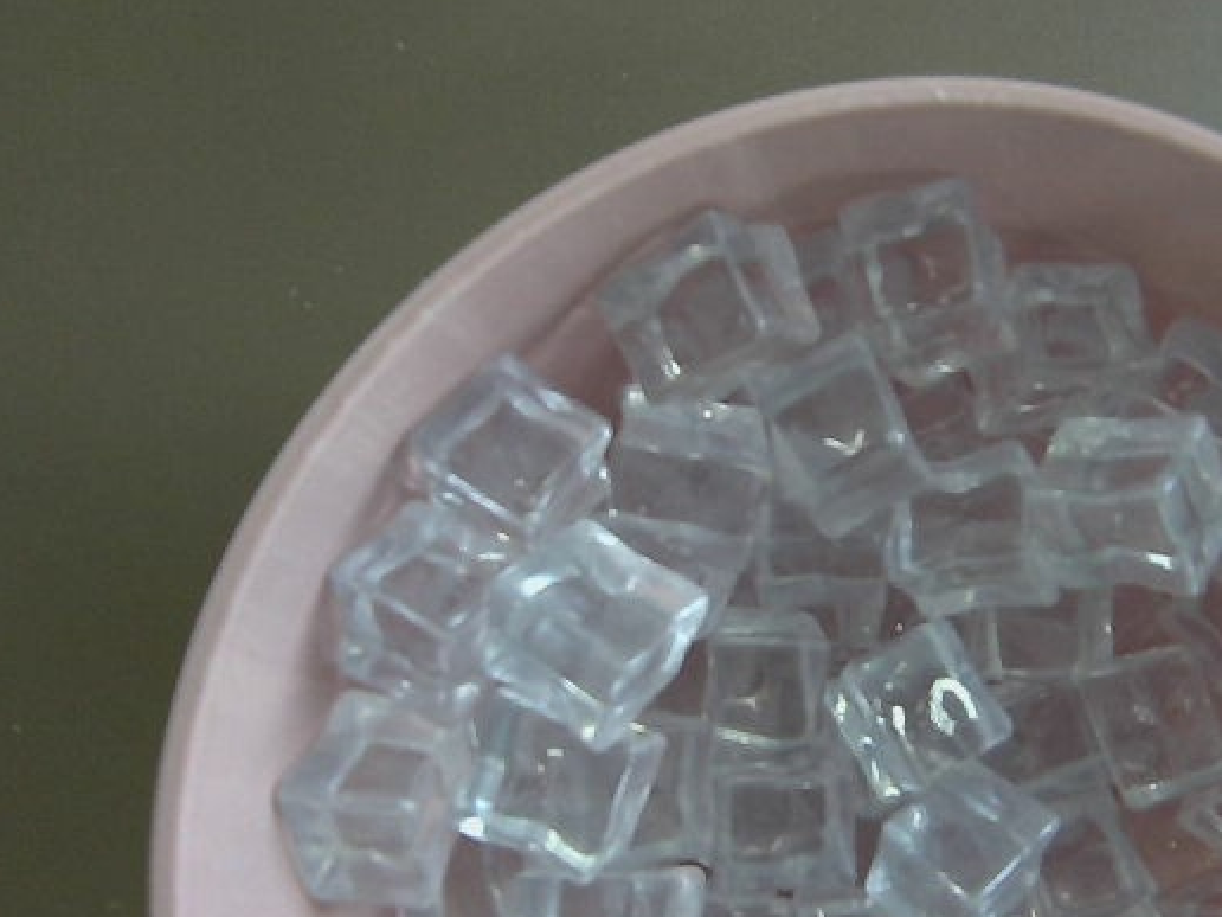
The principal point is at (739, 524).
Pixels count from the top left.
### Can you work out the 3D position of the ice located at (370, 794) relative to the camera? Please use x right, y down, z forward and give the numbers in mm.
-53, 39, 158

